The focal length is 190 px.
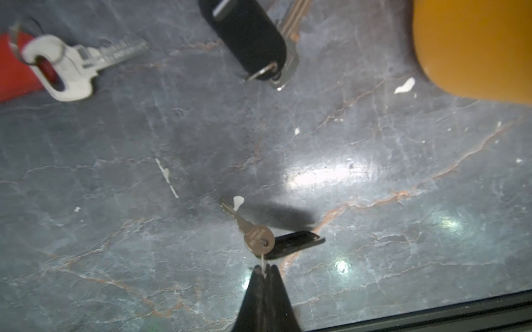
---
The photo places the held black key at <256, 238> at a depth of 0.100m.
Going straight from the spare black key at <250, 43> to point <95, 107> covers 0.085m.
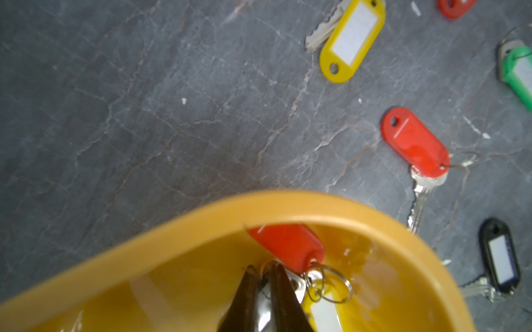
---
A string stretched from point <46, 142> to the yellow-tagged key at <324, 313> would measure 0.161m.
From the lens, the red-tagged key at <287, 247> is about 0.099m away.
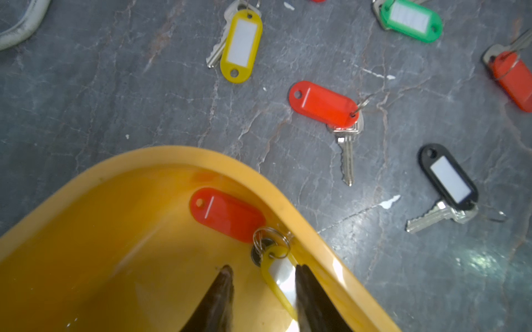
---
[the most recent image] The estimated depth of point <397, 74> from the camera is 0.137m.
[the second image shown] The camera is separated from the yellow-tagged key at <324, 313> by 0.103m.
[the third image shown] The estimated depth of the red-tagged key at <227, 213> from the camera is 0.116m.
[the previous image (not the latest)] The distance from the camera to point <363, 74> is 0.108m.
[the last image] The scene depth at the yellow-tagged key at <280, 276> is 0.114m.
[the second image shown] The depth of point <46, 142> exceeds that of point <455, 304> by 0.043m.
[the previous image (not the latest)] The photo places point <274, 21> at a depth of 0.099m.
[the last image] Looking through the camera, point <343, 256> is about 0.124m away.
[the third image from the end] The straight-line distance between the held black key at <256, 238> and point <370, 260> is 0.105m.
